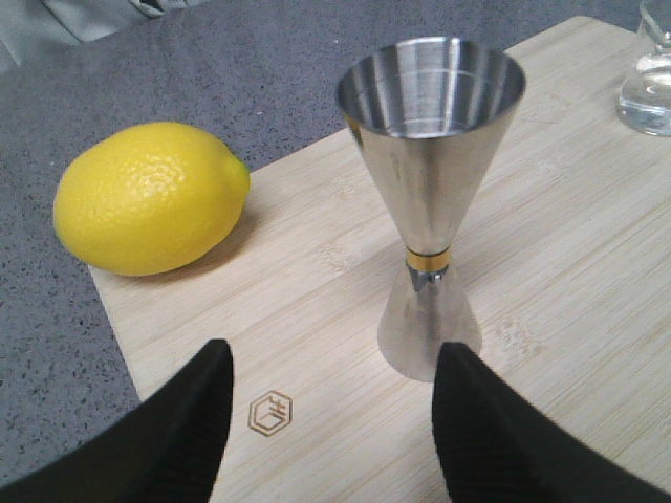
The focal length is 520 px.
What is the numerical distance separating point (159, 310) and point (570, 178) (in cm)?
21.4

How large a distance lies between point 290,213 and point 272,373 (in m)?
0.095

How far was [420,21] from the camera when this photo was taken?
460 mm

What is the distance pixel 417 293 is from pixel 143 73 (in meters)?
0.372

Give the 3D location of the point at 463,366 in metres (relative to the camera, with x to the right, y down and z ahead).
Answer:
(0.025, 0.026, 0.100)

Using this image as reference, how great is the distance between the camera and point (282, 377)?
0.204m

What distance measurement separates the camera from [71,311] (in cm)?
26.8

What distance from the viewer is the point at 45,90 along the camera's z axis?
45.3cm

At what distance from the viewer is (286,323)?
22.2 cm

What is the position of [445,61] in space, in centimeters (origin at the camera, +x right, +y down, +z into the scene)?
(3.0, -4.7, 14.3)

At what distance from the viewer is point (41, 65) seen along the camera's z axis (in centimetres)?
49.0

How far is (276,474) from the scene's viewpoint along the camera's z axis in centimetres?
17.9

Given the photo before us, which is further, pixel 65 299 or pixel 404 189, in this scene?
pixel 65 299

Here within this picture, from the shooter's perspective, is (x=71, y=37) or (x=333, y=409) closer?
(x=333, y=409)

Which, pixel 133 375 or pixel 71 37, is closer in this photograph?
pixel 133 375

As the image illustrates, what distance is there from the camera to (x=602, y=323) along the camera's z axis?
0.208 m

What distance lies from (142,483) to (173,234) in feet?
0.544

